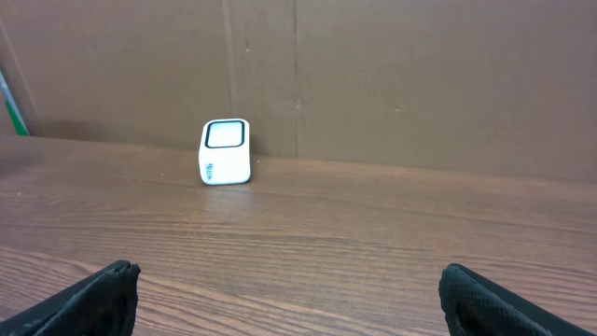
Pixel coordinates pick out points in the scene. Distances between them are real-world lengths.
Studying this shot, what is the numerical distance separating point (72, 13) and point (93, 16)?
0.200ft

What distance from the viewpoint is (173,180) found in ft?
1.887

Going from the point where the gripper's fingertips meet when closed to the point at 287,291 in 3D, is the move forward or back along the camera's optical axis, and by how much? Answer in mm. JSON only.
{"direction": "forward", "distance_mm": 233}

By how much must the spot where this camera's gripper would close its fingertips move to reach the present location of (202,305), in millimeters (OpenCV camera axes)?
(-96, 109, 217)

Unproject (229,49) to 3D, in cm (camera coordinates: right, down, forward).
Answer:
(-13.5, -23.7, 60.7)

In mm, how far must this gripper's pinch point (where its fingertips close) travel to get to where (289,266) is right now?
279

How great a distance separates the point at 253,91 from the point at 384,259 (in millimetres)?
423

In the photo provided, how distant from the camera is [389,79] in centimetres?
54.9

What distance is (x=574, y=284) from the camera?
328 mm

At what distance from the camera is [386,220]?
443 mm

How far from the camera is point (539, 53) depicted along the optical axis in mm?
472

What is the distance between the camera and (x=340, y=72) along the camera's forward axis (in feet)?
1.861

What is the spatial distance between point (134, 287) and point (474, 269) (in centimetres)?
37.3

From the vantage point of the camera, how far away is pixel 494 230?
41.5cm

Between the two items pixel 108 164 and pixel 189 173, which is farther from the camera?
pixel 108 164

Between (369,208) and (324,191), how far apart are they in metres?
0.086

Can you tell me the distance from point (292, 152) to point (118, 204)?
13.59 inches

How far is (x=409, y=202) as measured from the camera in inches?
19.21

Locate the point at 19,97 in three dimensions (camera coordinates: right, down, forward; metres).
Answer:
(-0.773, -0.193, 0.837)

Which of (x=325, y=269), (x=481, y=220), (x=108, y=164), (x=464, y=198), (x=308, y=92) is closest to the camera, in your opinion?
(x=325, y=269)

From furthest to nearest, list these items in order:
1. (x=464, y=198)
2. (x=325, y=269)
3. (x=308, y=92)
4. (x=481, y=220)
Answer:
(x=308, y=92)
(x=464, y=198)
(x=481, y=220)
(x=325, y=269)

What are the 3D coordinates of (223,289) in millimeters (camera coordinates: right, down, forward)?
(-80, 135, 330)

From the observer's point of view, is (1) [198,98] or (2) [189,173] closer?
(2) [189,173]

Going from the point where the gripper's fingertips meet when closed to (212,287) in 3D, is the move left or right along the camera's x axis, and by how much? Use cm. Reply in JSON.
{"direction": "left", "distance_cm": 9.3}

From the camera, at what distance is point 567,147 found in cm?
51.8

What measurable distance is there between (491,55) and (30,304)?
706 millimetres

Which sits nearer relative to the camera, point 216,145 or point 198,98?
point 216,145
